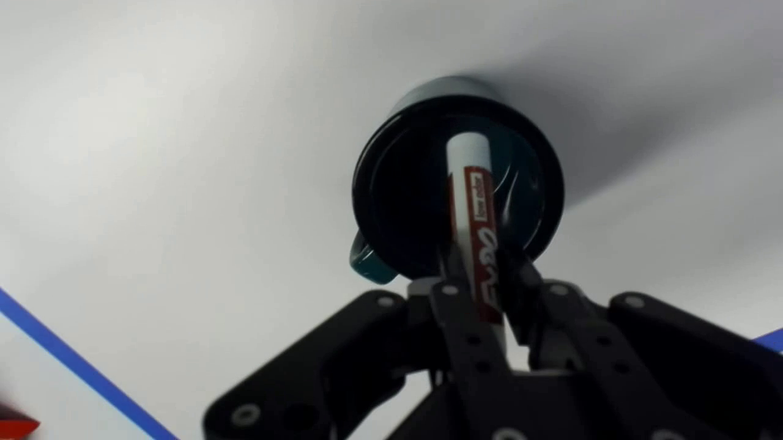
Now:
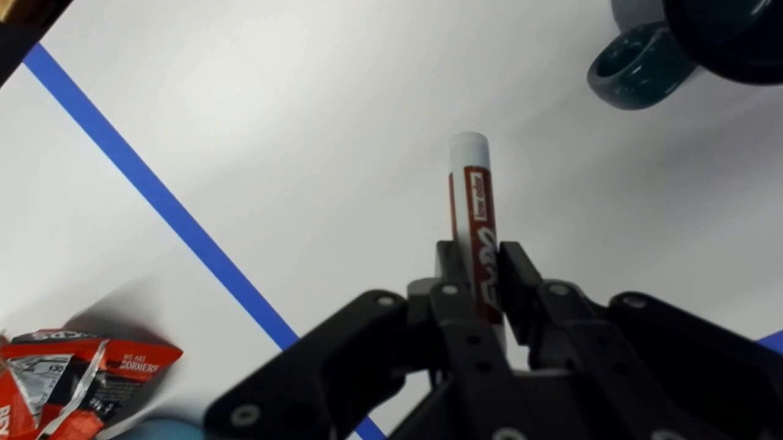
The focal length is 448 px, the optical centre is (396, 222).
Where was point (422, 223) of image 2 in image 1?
[240, 324]
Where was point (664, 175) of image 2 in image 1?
hidden
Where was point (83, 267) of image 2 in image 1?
out of view
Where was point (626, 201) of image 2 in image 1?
hidden
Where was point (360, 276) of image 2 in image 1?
[191, 364]
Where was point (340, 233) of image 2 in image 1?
[167, 329]
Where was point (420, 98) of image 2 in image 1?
[223, 225]
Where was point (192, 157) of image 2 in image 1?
[14, 261]
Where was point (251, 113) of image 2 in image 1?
[66, 228]
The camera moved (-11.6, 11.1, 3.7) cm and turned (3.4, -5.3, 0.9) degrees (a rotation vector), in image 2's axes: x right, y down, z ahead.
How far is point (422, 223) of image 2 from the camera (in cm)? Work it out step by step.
Same point in image 1: (240, 324)
Lens distortion: small
Without the rotation = (240, 324) rotated by (-3.4, 5.3, -0.9) degrees = (285, 351)
Parallax in x = 285 - 422 = -137 px
Pixels from centre = 285 - 396 = -111 px
Depth = (focal length * move right - pixels from centre * move ahead) / parallax = (448 * (-11.6) - (-111) * 3.7) / (-137) = (-5196.8 - (-410.7)) / (-137) = -4786.1 / (-137) = 34.9 cm
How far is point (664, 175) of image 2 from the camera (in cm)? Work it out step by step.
Same point in image 1: hidden, so can't triangulate
Estimated depth ≈ 30.9 cm
